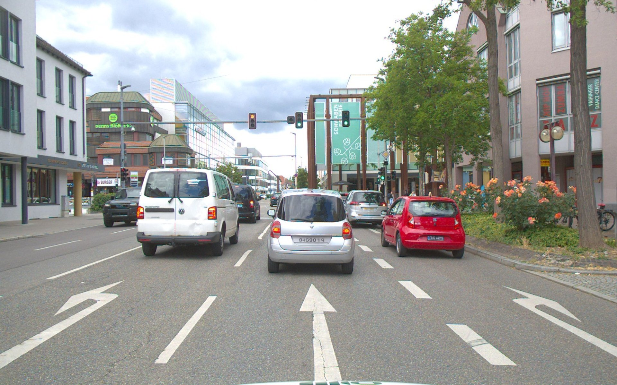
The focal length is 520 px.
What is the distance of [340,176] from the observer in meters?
79.6

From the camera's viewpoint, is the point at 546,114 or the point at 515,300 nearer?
the point at 515,300

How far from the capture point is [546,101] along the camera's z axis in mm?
28684

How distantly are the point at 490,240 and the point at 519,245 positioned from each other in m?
1.23

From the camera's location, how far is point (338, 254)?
9.25m

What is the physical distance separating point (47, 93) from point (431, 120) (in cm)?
2574

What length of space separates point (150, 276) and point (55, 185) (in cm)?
3003

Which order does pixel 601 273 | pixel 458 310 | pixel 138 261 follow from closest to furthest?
1. pixel 458 310
2. pixel 601 273
3. pixel 138 261

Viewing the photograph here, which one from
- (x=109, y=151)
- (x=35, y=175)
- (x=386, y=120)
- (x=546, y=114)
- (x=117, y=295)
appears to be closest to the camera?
(x=117, y=295)

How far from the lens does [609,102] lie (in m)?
26.2

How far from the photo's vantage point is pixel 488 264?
38.6 feet

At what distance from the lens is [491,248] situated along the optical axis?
1354 cm

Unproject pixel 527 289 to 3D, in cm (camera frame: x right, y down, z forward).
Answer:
(354, 158, 858)

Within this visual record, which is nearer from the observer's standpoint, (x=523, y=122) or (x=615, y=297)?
(x=615, y=297)

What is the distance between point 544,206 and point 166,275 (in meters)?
9.78

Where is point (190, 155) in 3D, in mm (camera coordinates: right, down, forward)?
(-17697, -4659, 74510)

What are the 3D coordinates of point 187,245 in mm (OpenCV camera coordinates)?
(-2817, 1201, 11576)

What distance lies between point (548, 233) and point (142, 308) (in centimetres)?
1095

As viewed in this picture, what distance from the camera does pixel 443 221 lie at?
12318 millimetres

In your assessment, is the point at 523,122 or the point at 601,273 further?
the point at 523,122

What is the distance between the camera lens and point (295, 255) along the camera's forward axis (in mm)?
9267

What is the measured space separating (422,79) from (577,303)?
51.4 feet

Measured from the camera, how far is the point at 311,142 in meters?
64.2
